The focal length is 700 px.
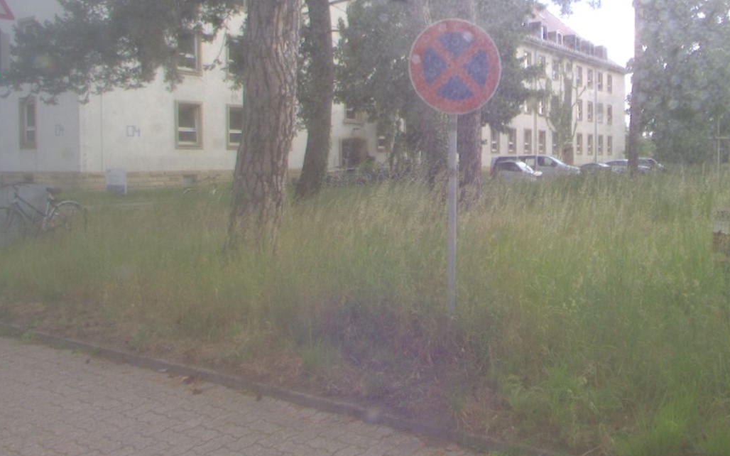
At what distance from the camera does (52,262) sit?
8.39 metres

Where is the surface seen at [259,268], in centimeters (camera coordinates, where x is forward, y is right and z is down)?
(579, -81, 30)

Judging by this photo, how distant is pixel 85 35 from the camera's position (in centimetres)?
1715

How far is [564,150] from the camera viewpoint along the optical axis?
6764cm

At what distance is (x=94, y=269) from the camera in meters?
6.95

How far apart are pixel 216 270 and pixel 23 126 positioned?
31922 millimetres

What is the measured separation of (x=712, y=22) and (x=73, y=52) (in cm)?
4063

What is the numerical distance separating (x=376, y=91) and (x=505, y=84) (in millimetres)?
27352

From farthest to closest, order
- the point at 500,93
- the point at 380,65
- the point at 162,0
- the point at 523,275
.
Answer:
the point at 380,65
the point at 162,0
the point at 523,275
the point at 500,93

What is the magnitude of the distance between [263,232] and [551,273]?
3.44 metres

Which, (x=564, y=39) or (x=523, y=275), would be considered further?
(x=564, y=39)

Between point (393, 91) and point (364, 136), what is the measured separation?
46.2 ft

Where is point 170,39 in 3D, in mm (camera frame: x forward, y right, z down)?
(10683, -2831, -2686)

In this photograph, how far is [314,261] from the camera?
535cm

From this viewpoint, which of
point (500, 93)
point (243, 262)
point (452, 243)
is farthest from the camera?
point (243, 262)

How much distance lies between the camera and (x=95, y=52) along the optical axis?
16.7 metres

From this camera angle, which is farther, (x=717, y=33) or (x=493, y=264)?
(x=717, y=33)

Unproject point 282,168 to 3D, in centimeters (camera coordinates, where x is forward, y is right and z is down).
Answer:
(731, -81, -59)

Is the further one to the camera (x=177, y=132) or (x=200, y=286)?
(x=177, y=132)

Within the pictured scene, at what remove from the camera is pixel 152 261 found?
7.07 metres

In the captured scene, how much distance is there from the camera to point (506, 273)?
4941mm

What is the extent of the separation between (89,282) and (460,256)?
356 cm

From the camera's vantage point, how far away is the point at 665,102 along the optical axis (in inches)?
1663
